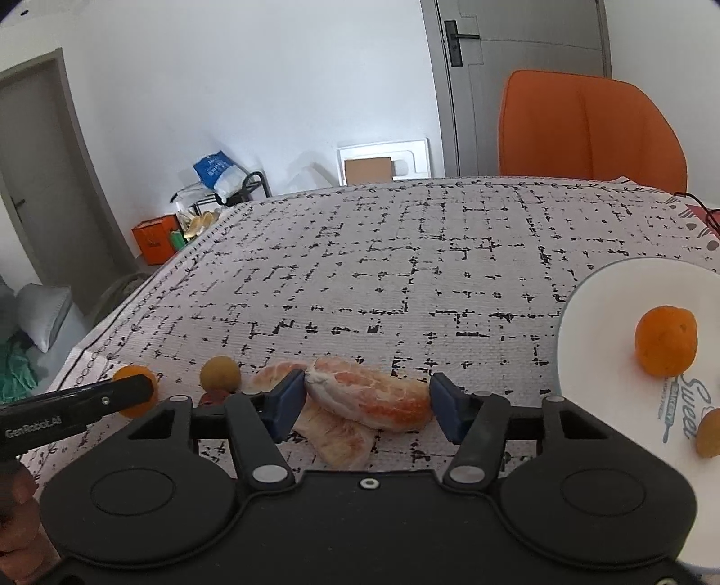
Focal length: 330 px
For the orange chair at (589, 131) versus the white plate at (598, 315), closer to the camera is the white plate.
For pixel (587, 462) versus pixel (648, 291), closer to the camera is pixel (587, 462).
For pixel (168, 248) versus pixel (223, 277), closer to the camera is pixel (223, 277).
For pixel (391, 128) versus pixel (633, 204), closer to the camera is pixel (633, 204).
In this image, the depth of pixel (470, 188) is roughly 0.394 m.
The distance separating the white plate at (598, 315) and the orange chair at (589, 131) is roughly 0.627 m.
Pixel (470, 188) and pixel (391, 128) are 1.289 m apart.
